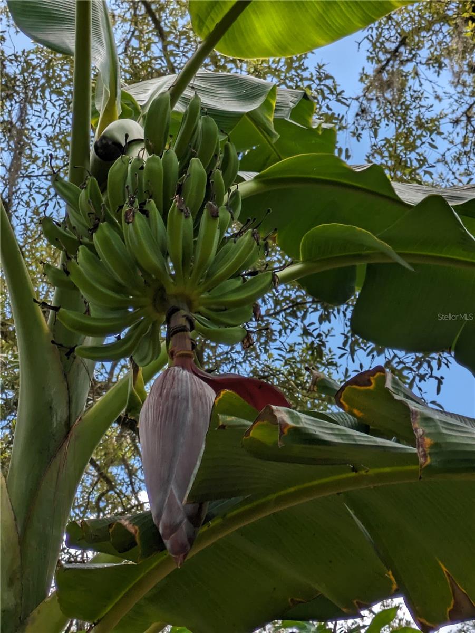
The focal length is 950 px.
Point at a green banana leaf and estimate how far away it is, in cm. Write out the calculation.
Position in the image: (248, 114)
Edges: (126, 87), (335, 140)
Size in pixels = √((335 − 126)² + (140 − 87)²) = 216 px
Real size ≈ 47.8 cm
Distance from the camera = focal length × real size / size in pixels = 950 × 47.8 / 216 = 210.2 cm
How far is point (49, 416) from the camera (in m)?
1.539
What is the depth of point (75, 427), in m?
1.553
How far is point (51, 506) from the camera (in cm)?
149.3
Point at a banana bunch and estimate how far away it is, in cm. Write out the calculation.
Position in the image: (158, 237)
Edges: (137, 364), (194, 96)
Size in pixels = √((194 − 137)² + (364 − 96)²) = 274 px
Real size ≈ 42.9 cm
Distance from the camera = focal length × real size / size in pixels = 950 × 42.9 / 274 = 148.7 cm
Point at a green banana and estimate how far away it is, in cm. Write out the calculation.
Position in the image: (97, 323)
Edges: (58, 319), (140, 317)
Size in pixels = √((140 − 58)² + (319 − 317)²) = 82 px
Real size ≈ 12.5 cm
Distance from the camera = focal length × real size / size in pixels = 950 × 12.5 / 82 = 144.8 cm
